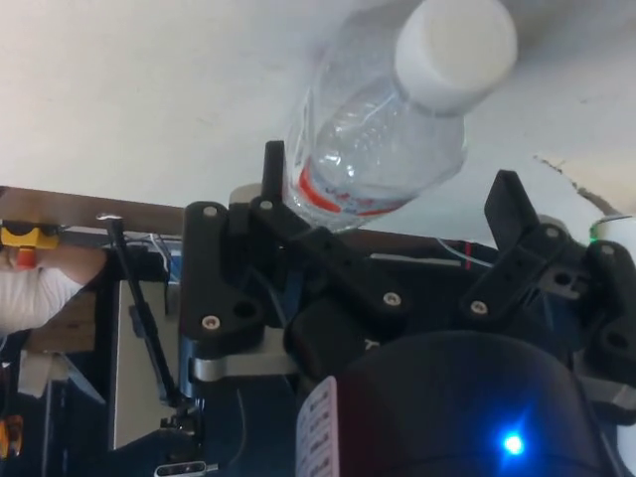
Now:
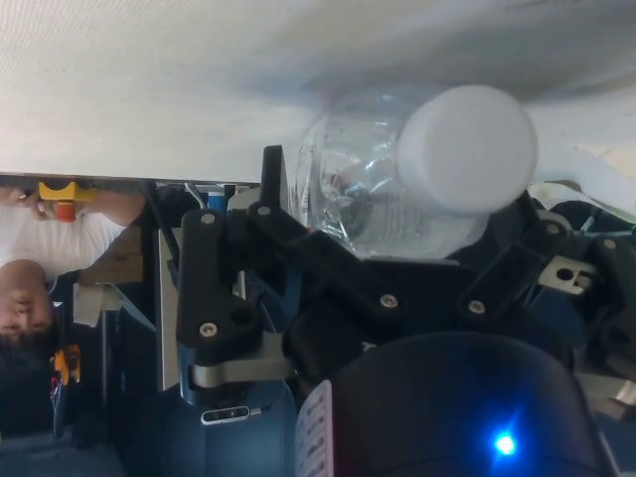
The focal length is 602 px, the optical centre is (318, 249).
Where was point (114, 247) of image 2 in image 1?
[67, 312]
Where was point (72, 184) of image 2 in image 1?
[35, 230]
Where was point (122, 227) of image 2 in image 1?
[80, 285]
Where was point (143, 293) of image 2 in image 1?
[94, 363]
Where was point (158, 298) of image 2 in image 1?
[115, 352]
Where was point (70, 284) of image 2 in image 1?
[18, 349]
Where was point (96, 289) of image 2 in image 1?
[44, 358]
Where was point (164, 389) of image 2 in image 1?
[115, 448]
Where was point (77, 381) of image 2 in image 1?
[16, 453]
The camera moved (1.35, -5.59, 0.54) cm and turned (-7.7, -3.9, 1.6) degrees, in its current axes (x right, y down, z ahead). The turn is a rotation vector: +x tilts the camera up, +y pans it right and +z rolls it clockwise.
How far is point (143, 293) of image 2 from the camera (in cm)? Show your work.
Same point in image 1: (94, 363)
Lens distortion: small
With the camera's turn undone = (94, 363) rotated by (7.7, 3.9, -1.6) degrees = (145, 285)
Shift in y = 285 - 293 = -8 px, too small to triangulate
Estimated depth ~ 350.3 cm
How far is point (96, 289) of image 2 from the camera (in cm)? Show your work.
Same point in image 1: (44, 358)
Lens distortion: small
With the camera's turn undone = (44, 358) rotated by (7.7, 3.9, -1.6) degrees = (98, 281)
Shift in y = 281 - 289 = -8 px, too small to triangulate
Estimated depth ~ 329.5 cm
